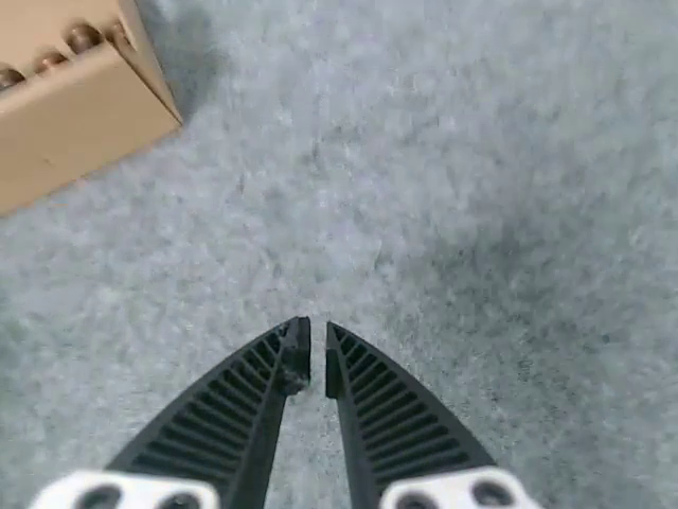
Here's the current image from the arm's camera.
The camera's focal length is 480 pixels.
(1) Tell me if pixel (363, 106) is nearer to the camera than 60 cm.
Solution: Yes.
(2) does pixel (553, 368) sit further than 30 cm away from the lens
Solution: No.
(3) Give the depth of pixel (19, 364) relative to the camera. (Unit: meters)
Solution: 0.241 m.
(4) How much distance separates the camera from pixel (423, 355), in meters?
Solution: 0.220 m.
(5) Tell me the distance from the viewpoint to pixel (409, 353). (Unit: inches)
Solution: 8.7 in.
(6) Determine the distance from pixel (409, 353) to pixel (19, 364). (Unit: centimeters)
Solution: 19.3 cm.
